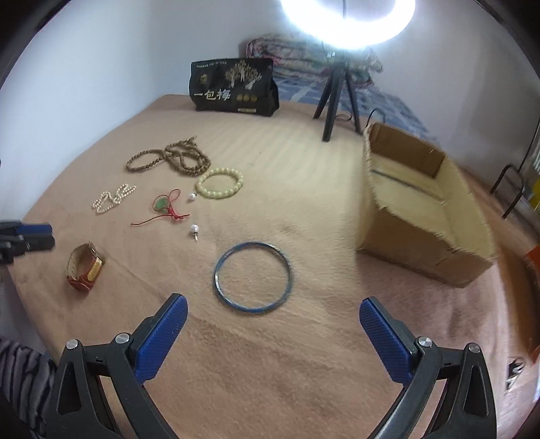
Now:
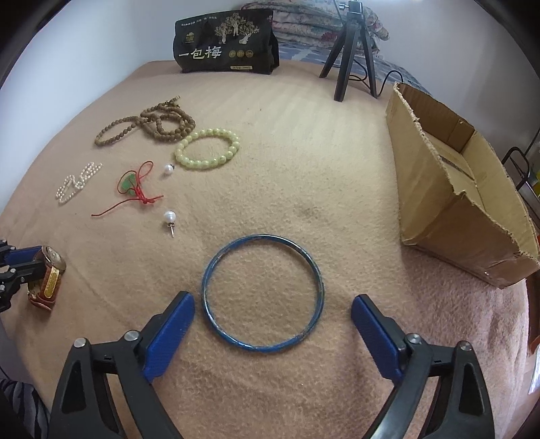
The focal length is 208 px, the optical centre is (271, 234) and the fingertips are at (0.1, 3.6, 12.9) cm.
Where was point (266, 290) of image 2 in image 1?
[255, 275]
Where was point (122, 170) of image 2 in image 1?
[154, 193]
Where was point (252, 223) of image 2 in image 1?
[250, 235]
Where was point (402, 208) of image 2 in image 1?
[359, 225]
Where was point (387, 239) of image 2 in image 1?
[345, 247]
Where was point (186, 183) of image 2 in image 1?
[206, 207]
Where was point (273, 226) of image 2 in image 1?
[263, 237]
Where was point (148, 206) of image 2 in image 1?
[178, 220]
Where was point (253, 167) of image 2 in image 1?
[252, 197]
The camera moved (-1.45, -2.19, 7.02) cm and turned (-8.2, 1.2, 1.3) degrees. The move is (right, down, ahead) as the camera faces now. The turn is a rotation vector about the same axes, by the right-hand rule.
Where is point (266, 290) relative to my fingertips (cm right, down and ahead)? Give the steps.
Match in image 1: (255, 275)
Lens distortion: small
Corrected for the turn = (255, 275) rotated by (8.2, -1.2, -1.3) degrees = (252, 245)
Parallax in y = 245 - 290 = -45 px
Pixels from centre = 245 - 234 = 11 px
Depth = (focal length * move down - pixels from centre * move ahead) / parallax = (208 * (-2.19) - 11 * 7.02) / (-45) = (-455.52 - 77.22) / (-45) = -532.74 / (-45) = 11.8 cm
Right of the camera = (x - centre x) * depth / focal length = (266 - 271) * 11.8 / 208 = -0.3 cm
Down from the camera = (y - centre y) * depth / focal length = (290 - 234) * 11.8 / 208 = 3.2 cm
From the fingertips = (right, down, depth) - fingertips = (-0.3, 3.2, 11.8) - (0.1, 3.6, 12.9) = (-0.4, -0.4, -1.1) cm
Between the fingers? yes
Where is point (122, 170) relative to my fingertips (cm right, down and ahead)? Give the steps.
Match in image 1: (154, 193)
Lens distortion: too large to triangulate
Depth: about 16.5 cm
Right of the camera: about -15.4 cm
Down from the camera: about -6.7 cm
From the fingertips = (right, down, depth) - fingertips = (-15.4, -6.7, 16.5) - (0.1, 3.6, 12.9) = (-15.5, -10.3, 3.6) cm
Between the fingers? no
